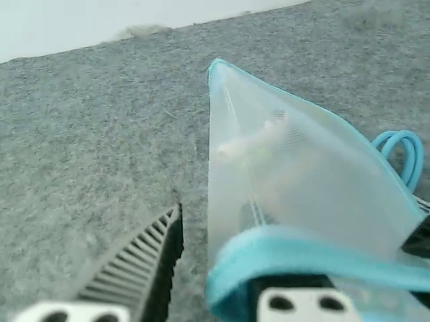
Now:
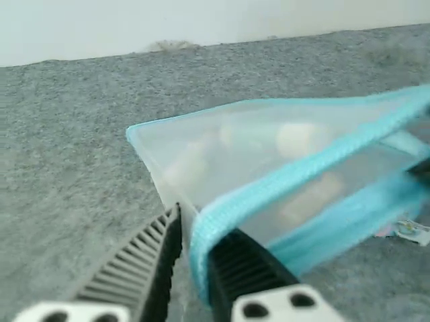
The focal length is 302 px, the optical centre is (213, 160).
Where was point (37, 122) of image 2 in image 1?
[9, 123]
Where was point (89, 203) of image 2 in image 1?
[67, 201]
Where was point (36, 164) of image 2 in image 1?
[11, 167]
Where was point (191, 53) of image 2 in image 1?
[164, 37]
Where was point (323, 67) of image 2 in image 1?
[300, 38]
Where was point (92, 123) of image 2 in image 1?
[66, 119]
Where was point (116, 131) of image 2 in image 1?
[91, 124]
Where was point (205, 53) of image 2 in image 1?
[178, 35]
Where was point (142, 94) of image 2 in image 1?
[115, 84]
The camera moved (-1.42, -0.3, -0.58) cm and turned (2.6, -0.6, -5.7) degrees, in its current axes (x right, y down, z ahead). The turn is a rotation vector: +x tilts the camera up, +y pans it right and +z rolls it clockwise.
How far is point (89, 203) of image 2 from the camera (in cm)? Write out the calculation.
Same point in image 1: (67, 201)
Lens distortion: small
Without the rotation = (67, 201) rotated by (-2.6, 0.6, 5.7) degrees = (66, 200)
Shift in x = 66 - 89 = -23 px
Pixels from centre = 66 - 213 = -147 px
Depth = (focal length · move right - pixels from centre · move ahead) / shift = (302 · (-1.42) - (-147) · (-0.58)) / (-23) = (-428.84 - 85.26) / (-23) = -514.1 / (-23) = 22.4 cm
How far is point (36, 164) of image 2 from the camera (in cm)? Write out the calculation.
Same point in image 1: (11, 167)
Lens distortion: small
Without the rotation = (11, 167) rotated by (-2.6, 0.6, 5.7) degrees = (15, 161)
Shift in x = 15 - 36 = -21 px
Pixels from centre = 15 - 213 = -198 px
Depth = (focal length · move right - pixels from centre · move ahead) / shift = (302 · (-1.42) - (-198) · (-0.58)) / (-21) = (-428.84 - 114.84) / (-21) = -543.68 / (-21) = 25.9 cm
